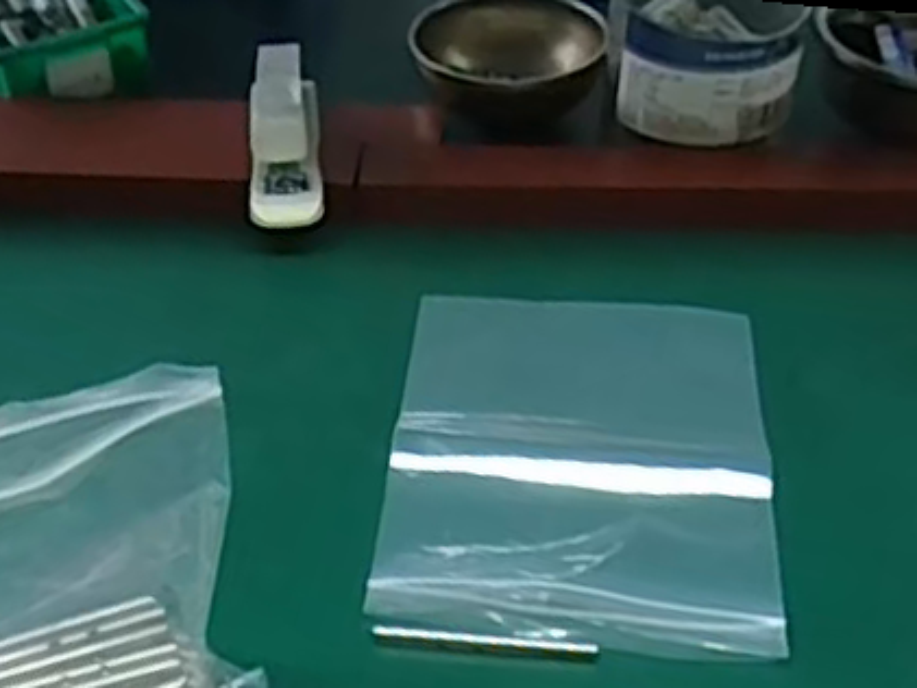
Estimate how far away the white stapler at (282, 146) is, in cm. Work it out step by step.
Opposite edges: (286, 42), (286, 229)
Real span ≈ 9.5 cm
Apparent span = 229 - 42 = 187 px
Focal length ≈ 1300 px
Depth = focal length × real span / apparent span = 1300 × 9.5 / 187 = 66.0 cm
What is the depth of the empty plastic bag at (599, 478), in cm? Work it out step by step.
Opposite edges: (385, 481), (773, 481)
Real span ≈ 16.2 cm
Apparent span = 773 - 385 = 388 px
Depth = focal length × real span / apparent span = 1300 × 16.2 / 388 = 54.3 cm
